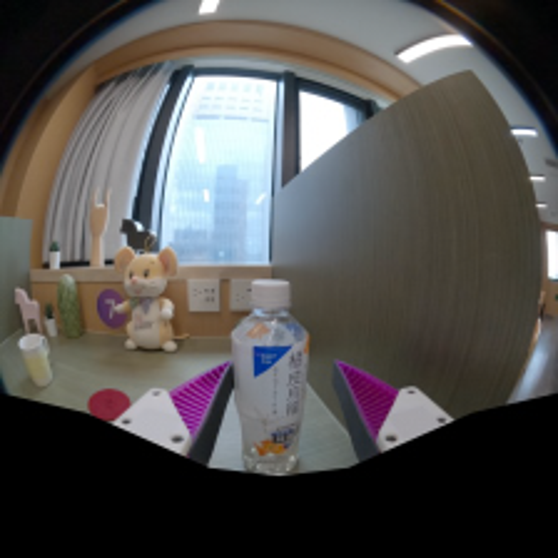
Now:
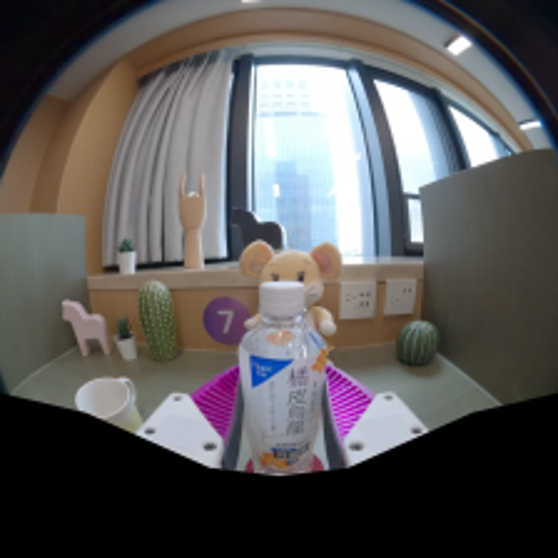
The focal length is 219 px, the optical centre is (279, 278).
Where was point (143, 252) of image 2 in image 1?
[68, 252]
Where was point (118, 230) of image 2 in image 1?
[53, 232]
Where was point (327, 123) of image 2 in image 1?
[240, 135]
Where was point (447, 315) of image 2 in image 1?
hidden
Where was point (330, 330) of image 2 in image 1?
[168, 316]
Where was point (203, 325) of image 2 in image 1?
[97, 311]
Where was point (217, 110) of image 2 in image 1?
[141, 125]
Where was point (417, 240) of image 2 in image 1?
hidden
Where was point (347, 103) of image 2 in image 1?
[266, 115]
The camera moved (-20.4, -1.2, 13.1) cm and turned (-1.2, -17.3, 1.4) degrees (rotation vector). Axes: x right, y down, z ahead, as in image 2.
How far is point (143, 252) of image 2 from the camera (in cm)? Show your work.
Same point in image 1: (68, 252)
Lens distortion: too large to triangulate
Depth ≈ 72.5 cm
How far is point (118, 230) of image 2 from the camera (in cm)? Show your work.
Same point in image 1: (53, 232)
Lens distortion: too large to triangulate
Depth ≈ 68.4 cm
